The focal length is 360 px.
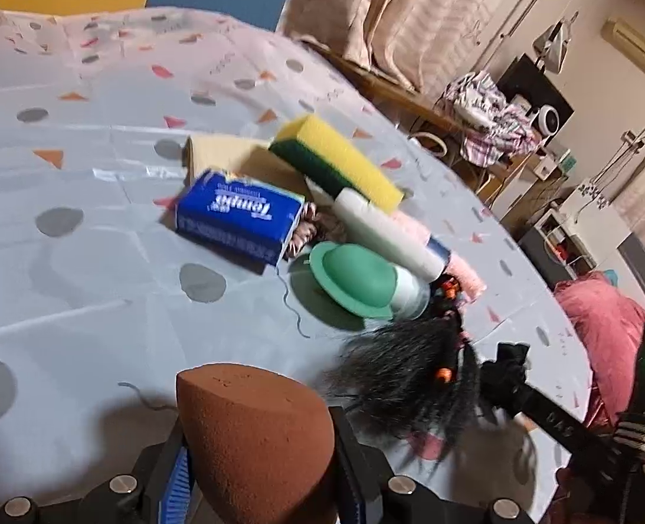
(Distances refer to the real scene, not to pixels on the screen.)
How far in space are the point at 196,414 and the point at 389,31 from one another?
4.382 ft

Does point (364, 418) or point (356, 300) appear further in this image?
point (356, 300)

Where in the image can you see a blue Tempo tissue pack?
(237, 217)

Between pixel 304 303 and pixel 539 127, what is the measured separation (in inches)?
97.58

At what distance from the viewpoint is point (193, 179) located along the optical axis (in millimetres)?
259

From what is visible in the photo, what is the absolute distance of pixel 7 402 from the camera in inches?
3.87

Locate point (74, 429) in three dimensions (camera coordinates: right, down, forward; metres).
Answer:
(-0.099, 0.066, 0.109)

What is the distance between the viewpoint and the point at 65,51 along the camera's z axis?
44.1 cm

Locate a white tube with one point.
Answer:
(388, 232)

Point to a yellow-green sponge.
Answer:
(337, 161)

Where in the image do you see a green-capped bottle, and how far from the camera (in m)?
(355, 279), 0.237 m

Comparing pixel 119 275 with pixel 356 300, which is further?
pixel 356 300

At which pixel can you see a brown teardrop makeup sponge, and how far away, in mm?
[258, 450], 81 mm

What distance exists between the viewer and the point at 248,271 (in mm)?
230

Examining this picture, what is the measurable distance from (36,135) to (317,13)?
3.638 feet

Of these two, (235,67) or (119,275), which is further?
(235,67)

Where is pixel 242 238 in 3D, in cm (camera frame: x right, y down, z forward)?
(-4.9, -1.5, 22.1)

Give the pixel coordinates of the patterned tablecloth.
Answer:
(81,285)

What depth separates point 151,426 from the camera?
5.11 inches

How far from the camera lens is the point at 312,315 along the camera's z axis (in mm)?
233

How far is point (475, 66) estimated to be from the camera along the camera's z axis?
173.0 cm

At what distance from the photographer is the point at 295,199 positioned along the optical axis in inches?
9.75

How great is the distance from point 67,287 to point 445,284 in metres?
0.263
